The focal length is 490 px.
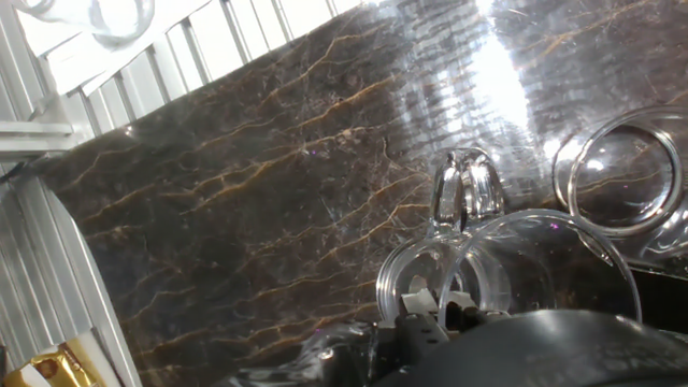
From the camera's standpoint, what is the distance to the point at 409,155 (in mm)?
392

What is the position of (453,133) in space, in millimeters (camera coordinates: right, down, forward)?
(80, -49, 380)

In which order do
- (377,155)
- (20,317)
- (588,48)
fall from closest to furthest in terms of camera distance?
(588,48)
(377,155)
(20,317)

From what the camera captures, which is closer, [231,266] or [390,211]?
[390,211]

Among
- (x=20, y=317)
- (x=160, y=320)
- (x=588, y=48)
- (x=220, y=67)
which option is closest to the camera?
(x=588, y=48)

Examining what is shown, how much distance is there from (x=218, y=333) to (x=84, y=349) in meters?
0.150

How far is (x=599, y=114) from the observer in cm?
34.9

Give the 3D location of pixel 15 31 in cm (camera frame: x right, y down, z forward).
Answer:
(-35.1, -17.3, 50.7)

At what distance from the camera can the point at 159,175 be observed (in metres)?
0.466

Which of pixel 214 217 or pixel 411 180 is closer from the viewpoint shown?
pixel 411 180

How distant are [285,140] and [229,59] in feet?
0.297

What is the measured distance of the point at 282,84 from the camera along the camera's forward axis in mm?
419

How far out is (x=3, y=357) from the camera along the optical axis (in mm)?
566

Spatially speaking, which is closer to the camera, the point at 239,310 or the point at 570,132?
the point at 570,132

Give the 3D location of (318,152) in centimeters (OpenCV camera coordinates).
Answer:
(-2.8, -3.8, 41.5)

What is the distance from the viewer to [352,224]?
16.25 inches

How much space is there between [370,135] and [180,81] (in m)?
0.192

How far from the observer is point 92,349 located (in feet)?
1.655

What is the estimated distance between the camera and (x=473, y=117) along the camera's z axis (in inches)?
14.75

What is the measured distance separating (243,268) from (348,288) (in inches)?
4.05

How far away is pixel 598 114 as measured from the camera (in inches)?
13.74

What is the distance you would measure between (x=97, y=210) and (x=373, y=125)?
0.295m

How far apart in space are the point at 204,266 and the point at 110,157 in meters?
0.143
